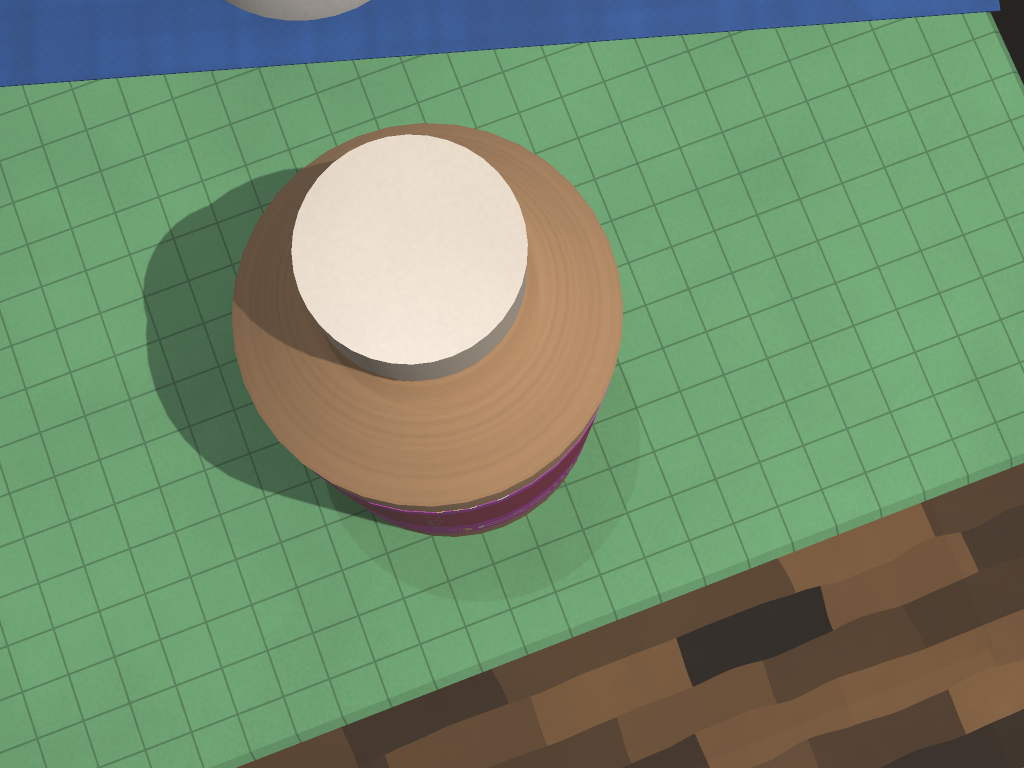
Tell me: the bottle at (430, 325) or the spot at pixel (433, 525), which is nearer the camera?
Going with the bottle at (430, 325).

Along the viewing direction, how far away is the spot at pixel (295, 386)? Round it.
Roughly 21 centimetres from the viewpoint.

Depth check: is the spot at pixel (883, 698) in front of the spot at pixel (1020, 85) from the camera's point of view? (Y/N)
N

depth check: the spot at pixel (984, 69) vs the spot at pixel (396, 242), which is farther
The spot at pixel (984, 69) is farther.

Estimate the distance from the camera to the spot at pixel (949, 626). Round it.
That's 97 centimetres.

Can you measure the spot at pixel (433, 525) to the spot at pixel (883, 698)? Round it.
Roughly 77 centimetres in a straight line.

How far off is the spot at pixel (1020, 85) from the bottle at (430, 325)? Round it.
Close to 19 centimetres.

